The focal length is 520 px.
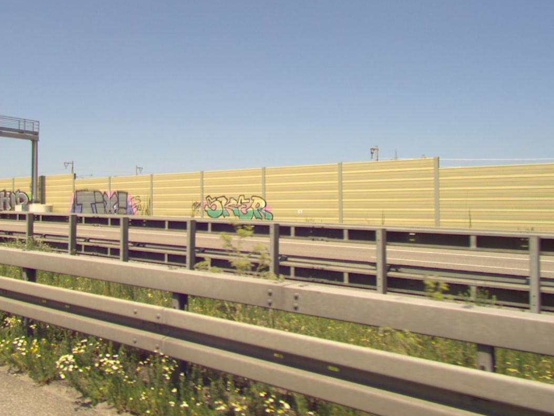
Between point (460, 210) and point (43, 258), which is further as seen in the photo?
point (460, 210)

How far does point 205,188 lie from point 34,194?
19.6 meters

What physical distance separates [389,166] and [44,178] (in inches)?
1263

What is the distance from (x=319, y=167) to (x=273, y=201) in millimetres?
3592

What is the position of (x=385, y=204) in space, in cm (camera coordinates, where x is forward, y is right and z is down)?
(2862, 551, -24)

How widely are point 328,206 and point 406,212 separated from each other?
4.25 meters

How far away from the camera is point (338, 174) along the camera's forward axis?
98.3 feet

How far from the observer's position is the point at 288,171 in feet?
104

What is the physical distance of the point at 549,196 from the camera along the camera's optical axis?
24.9 metres

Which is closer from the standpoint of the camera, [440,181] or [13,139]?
[440,181]

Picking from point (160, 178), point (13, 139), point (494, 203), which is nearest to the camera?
point (494, 203)

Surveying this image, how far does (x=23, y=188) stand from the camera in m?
47.6

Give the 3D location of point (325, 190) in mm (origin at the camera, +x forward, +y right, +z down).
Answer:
(30324, 2624, -979)

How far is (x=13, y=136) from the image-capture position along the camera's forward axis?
4280 cm

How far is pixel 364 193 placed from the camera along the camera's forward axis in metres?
29.2

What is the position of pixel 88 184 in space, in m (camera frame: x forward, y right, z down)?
(42.06, -15.75, -1.92)

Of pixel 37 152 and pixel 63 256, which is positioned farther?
pixel 37 152

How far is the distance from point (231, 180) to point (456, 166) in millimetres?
13370

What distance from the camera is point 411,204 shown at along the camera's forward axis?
91.6 ft

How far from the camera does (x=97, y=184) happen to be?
41.4m

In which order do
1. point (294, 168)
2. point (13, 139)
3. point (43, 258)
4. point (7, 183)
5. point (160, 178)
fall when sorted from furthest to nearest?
point (7, 183) → point (13, 139) → point (160, 178) → point (294, 168) → point (43, 258)

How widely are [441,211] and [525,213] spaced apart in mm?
3464

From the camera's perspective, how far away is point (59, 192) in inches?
1749
